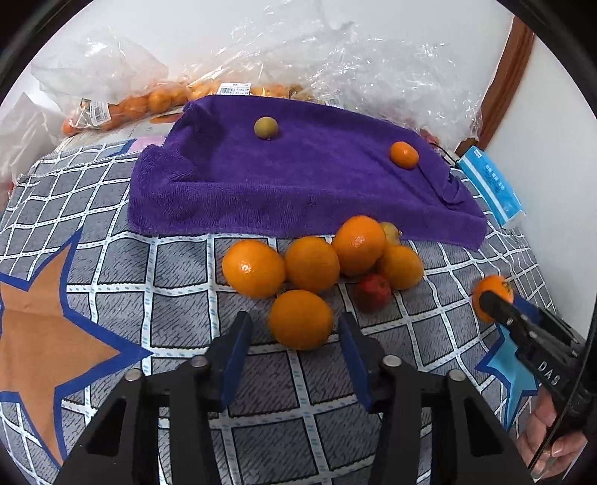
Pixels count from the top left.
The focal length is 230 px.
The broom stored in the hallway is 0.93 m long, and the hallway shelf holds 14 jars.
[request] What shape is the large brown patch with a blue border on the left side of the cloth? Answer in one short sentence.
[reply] It is shaped like a star.
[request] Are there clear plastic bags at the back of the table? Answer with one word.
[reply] Yes
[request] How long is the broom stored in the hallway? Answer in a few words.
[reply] 0.93 m long
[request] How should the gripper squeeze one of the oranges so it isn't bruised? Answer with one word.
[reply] Gently
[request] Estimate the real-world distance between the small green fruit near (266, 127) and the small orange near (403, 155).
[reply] ~177 millimetres.
